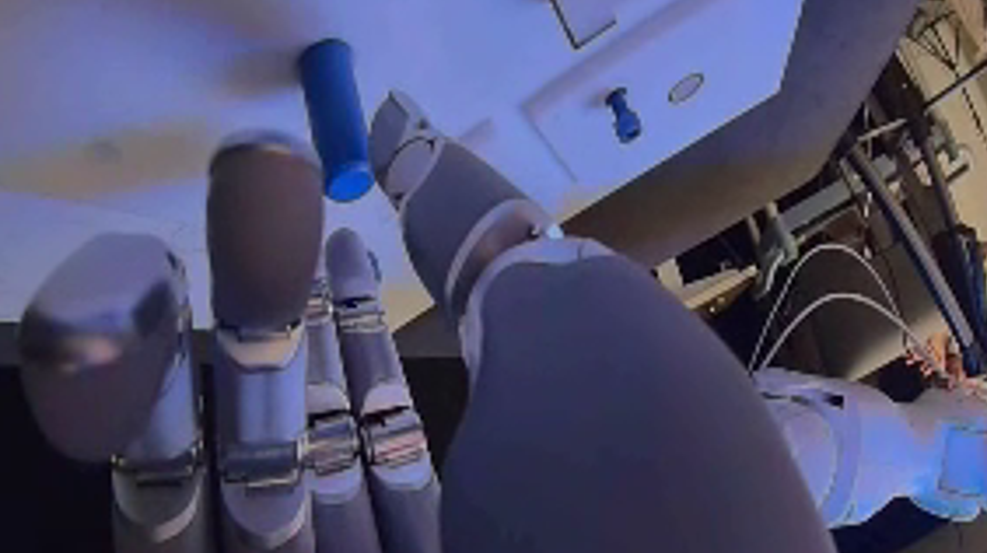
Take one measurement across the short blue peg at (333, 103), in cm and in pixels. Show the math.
Actual size ≈ 4.3 cm
Edge pixels: (321, 44), (354, 201)
Size in pixels = √((354 − 321)² + (201 − 44)²) = 160 px
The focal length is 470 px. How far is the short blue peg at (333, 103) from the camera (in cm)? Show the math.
Distance from the camera = focal length × actual size / size in pixels = 470 × 4.3 / 160 = 12.6 cm
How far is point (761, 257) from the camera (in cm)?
136.6
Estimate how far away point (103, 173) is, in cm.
13.1
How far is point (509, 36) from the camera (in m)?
0.168
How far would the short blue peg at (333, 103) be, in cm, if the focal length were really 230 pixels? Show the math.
Distance from the camera = focal length × actual size / size in pixels = 230 × 4.3 / 160 = 6.2 cm
